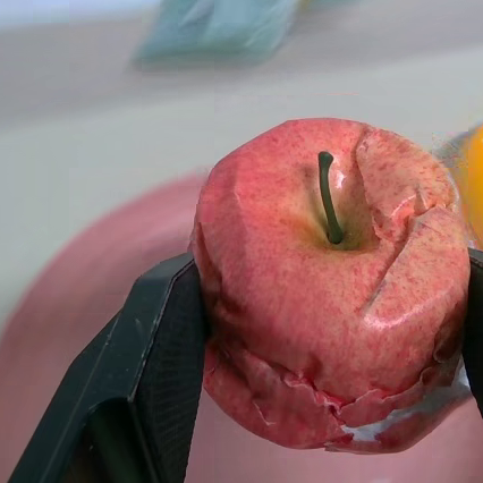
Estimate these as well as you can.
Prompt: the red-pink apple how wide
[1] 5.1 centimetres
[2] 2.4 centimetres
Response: [1]

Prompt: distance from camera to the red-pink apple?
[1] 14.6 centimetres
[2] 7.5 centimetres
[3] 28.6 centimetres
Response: [2]

